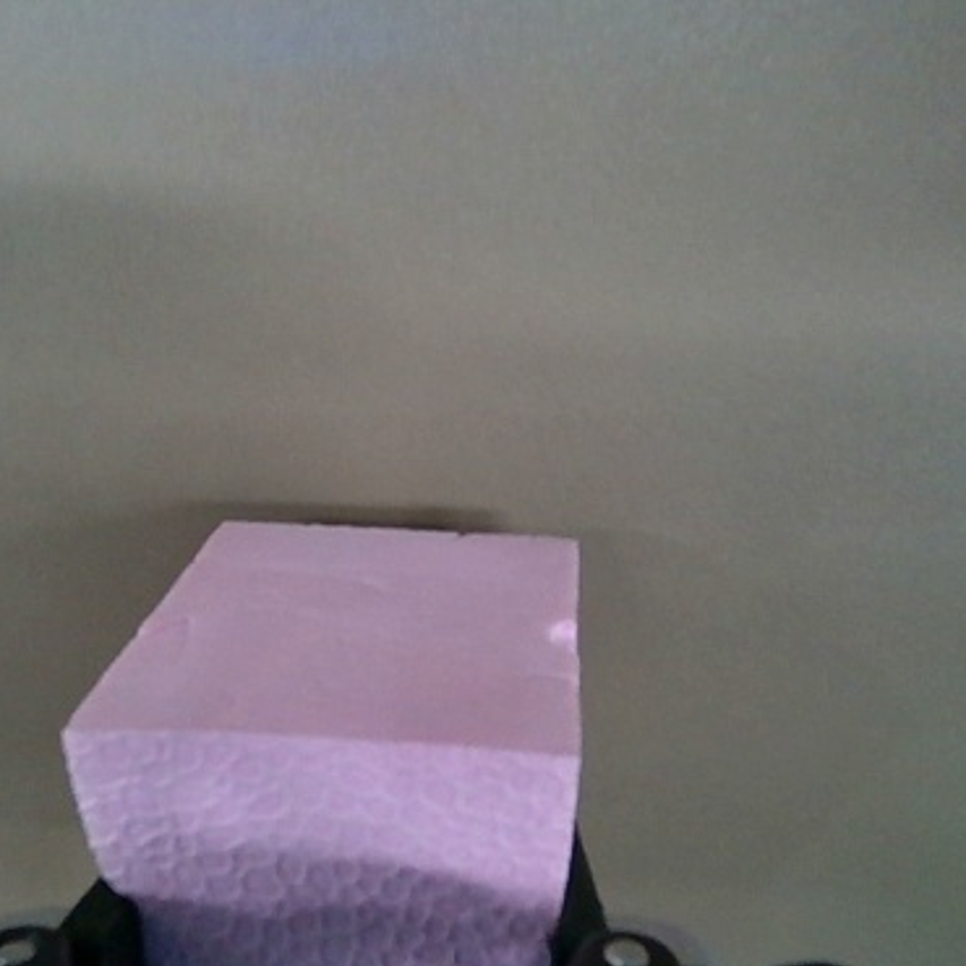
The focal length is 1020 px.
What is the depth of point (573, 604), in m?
0.145
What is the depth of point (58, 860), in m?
0.218
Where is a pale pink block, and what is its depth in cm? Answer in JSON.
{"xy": [325, 750], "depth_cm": 11.3}
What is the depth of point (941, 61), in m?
0.160
